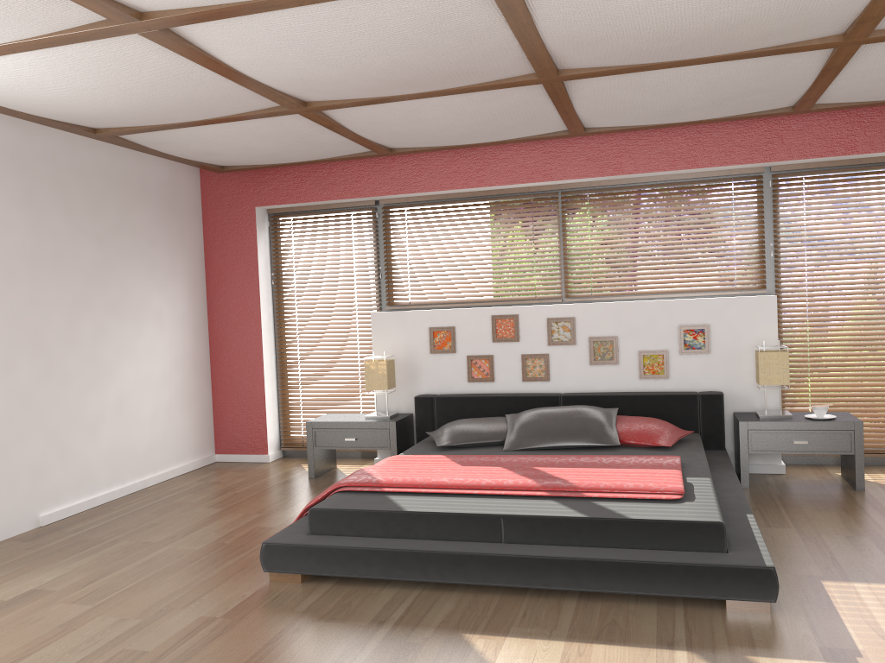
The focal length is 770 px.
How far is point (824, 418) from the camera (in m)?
4.79
